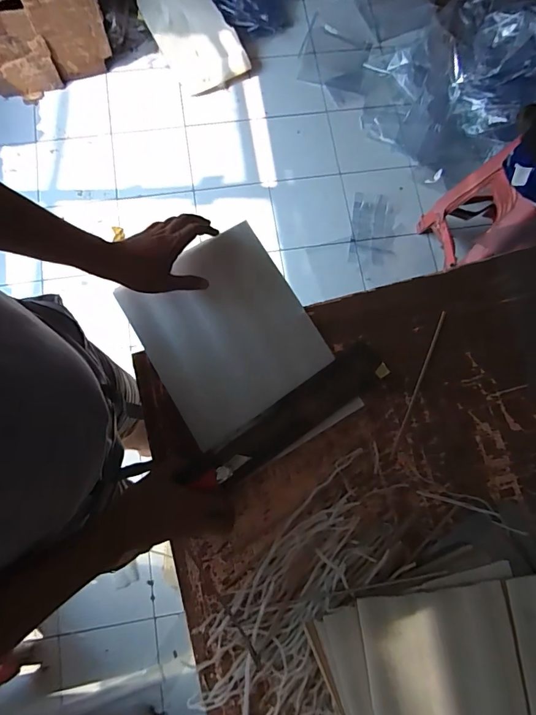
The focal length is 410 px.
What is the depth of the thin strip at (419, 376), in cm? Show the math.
Edge pixels: (445, 312), (391, 457)
Actual size ~ 22.4 cm
Size in pixels = sqrt((445 - 391)**2 + (457 - 312)**2) = 155 px
Depth = focal length * actual size / size in pixels = 410 * 22.4 / 155 = 59.3 cm
